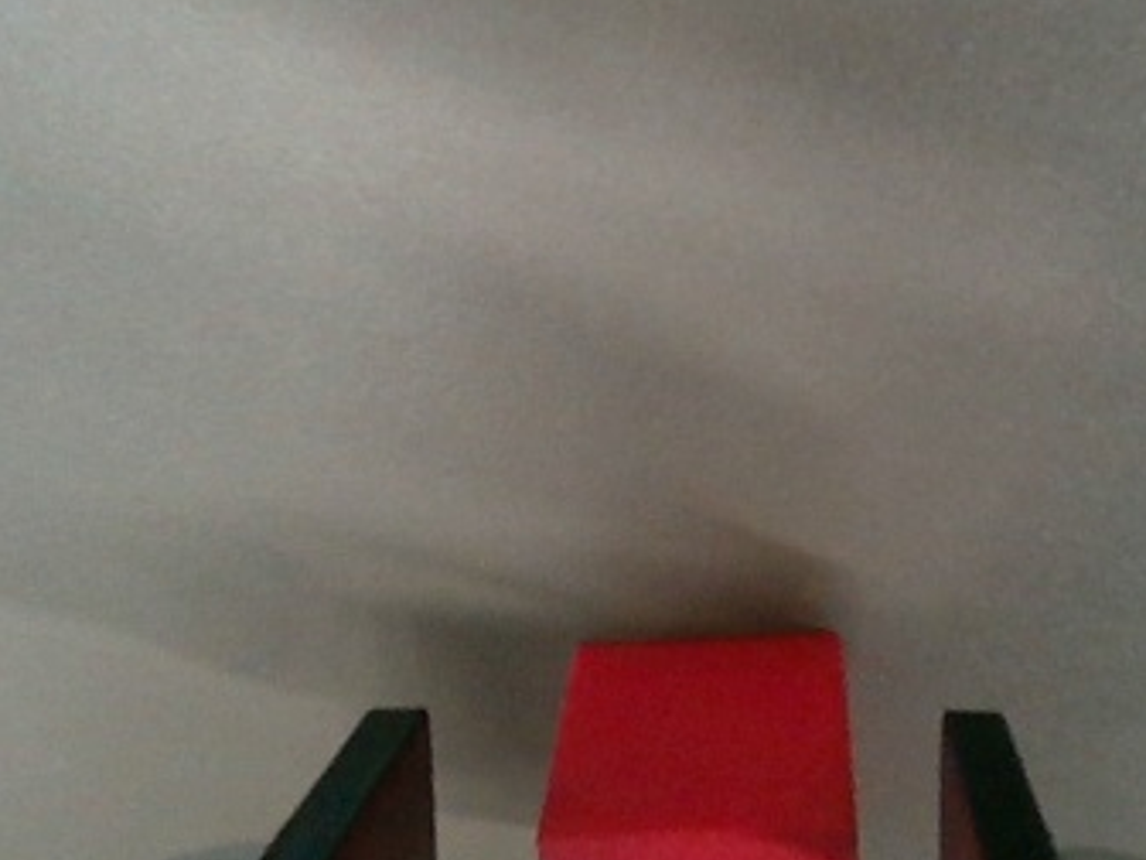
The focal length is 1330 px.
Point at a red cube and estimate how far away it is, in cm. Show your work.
Pixel: (707, 837)
Edge pixels: (539, 855), (856, 837)
Span in the image = √((856 − 539)² + (855 − 837)²) = 318 px
Real span ≈ 3.4 cm
Depth = focal length × real span ÷ span in the image = 1330 × 3.4 ÷ 318 = 14.2 cm
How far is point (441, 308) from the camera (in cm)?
15.7
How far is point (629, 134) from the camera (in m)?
0.148
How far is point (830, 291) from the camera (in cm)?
15.5
